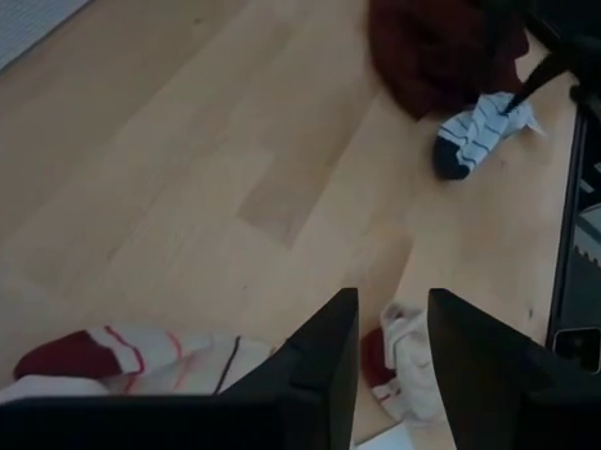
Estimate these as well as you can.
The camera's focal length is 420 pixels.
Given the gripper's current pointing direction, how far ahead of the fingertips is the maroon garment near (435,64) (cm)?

33.4 cm

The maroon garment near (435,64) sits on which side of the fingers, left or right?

right

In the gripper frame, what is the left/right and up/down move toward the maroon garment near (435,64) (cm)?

right: 6.4 cm, up: 7.3 cm

